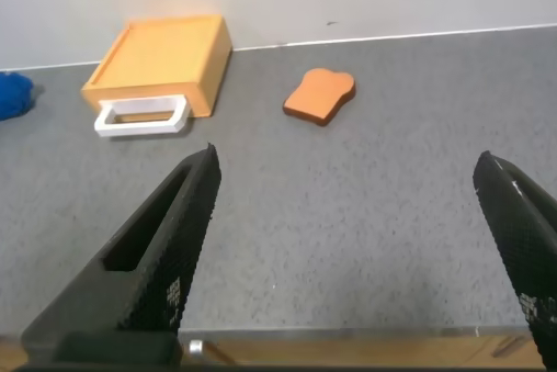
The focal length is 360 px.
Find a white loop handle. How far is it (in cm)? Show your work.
Position in the image: (170, 102)
Edges: (97, 119), (189, 112)
Size in the image = sqrt((189 - 97)^2 + (119 - 112)^2) = 92 px
True size: about 15.0 cm
Depth = focal length * true size / size in the image = 360 * 15.0 / 92 = 58.7 cm
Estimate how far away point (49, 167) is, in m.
0.577
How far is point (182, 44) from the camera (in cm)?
63.3
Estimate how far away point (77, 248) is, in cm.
47.5
